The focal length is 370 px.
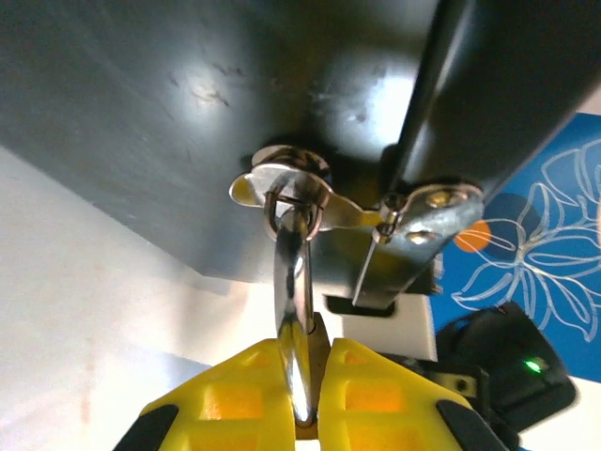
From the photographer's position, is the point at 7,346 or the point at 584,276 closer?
the point at 7,346

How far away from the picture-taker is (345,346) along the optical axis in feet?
0.28

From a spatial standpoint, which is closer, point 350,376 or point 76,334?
point 350,376

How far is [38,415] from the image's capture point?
0.10 metres

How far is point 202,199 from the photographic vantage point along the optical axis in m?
0.09

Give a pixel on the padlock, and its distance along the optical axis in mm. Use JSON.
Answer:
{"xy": [321, 347], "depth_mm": 82}

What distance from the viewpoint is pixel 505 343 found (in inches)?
9.22

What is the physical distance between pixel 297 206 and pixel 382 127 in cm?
2.3

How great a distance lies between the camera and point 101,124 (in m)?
0.07

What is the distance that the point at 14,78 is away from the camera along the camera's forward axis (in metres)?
0.06

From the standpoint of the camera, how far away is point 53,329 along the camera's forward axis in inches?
4.09

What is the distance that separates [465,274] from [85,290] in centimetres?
59.4

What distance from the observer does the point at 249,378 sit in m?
0.07

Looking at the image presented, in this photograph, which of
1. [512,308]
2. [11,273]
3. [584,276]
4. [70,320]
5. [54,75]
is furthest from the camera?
[584,276]

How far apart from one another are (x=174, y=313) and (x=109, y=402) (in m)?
0.05

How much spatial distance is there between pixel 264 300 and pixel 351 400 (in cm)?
30.7

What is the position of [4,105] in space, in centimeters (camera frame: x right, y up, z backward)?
(-5.6, 2.2, -6.8)

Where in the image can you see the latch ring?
(270,214)

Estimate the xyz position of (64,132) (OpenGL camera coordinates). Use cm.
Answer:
(-4.8, 1.9, -7.4)
